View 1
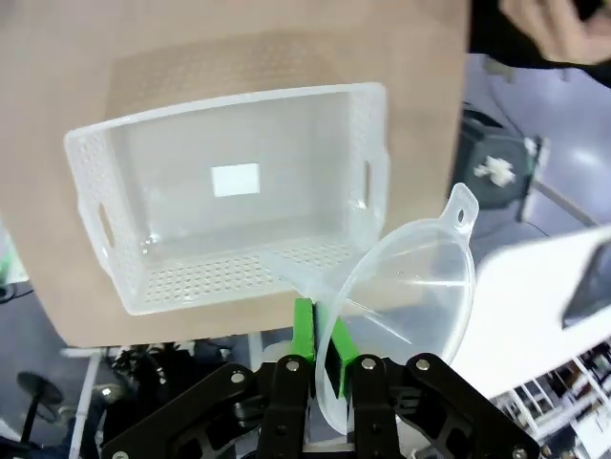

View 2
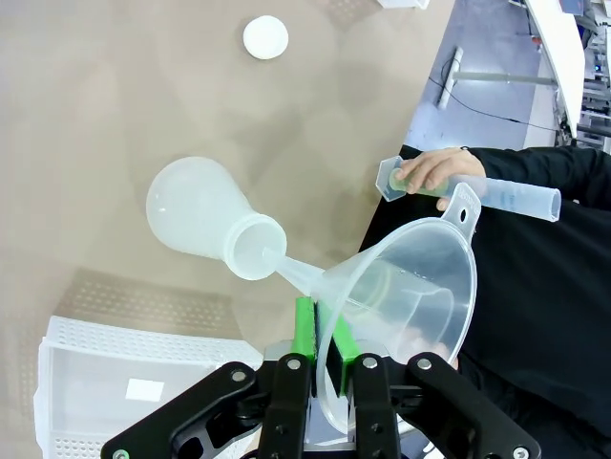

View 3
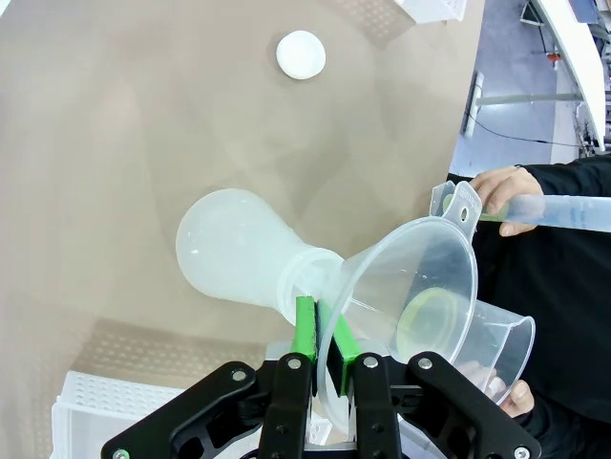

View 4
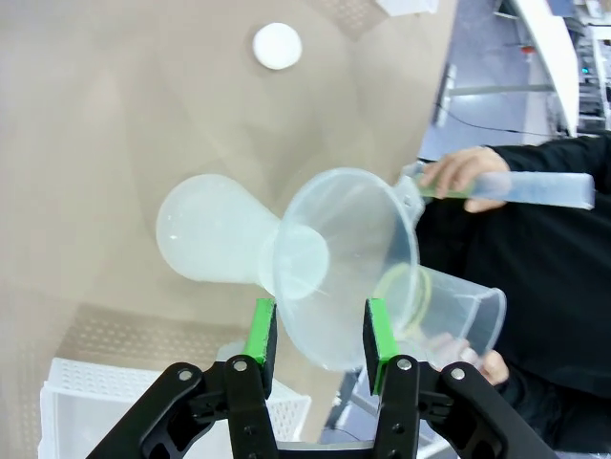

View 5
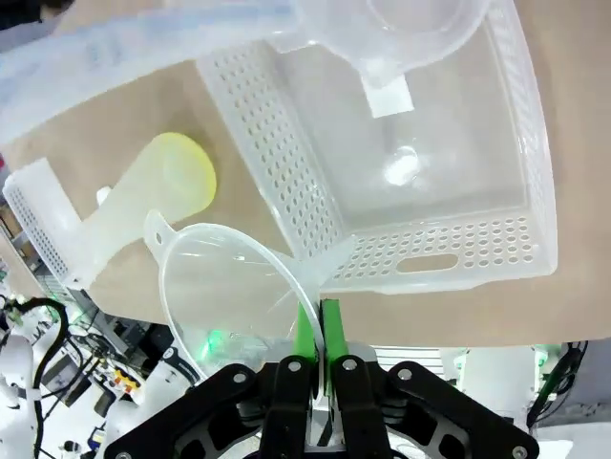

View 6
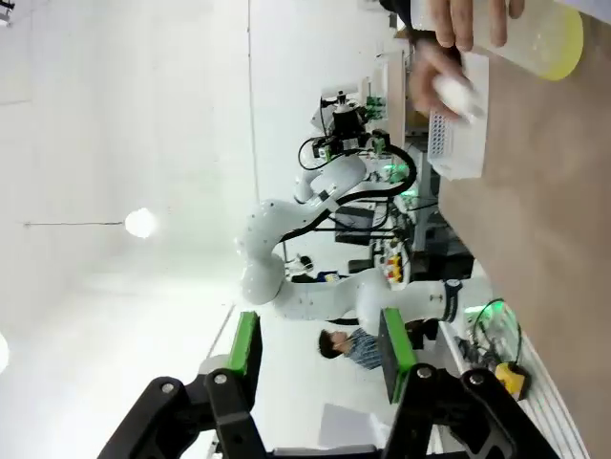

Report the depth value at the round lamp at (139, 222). The depth is 416.3 centimetres.
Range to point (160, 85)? 392.0 centimetres from the camera.
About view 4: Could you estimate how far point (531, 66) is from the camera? 317.3 centimetres.
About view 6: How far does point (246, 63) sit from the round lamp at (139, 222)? Close to 247.1 centimetres.
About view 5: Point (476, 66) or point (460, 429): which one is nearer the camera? Should be point (460, 429).
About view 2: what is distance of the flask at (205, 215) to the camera Roughly 26.7 centimetres.
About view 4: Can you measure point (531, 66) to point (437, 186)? roughly 425.8 centimetres
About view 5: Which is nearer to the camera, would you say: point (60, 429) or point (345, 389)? The nearer one is point (345, 389).
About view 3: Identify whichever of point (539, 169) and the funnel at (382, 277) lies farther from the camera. It's point (539, 169).
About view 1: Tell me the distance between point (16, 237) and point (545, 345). Roughly 120.3 centimetres.
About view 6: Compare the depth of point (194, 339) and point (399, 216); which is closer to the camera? Point (399, 216) is nearer.
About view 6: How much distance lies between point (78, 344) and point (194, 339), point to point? I'd say 116.9 centimetres.
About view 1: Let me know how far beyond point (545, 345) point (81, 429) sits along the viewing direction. Point (81, 429) is 36.5 centimetres farther back.
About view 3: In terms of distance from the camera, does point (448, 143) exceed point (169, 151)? Yep
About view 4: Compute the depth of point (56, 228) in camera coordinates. Maybe 24.8 centimetres.
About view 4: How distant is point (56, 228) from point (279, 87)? The distance is about 27.1 centimetres.
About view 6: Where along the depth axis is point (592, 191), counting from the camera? I'd estimate 31.6 centimetres.
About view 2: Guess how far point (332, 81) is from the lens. The depth is 43.1 centimetres.
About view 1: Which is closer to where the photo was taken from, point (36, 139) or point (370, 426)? I'd say point (370, 426).
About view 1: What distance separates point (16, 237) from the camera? Approximately 33.7 centimetres.
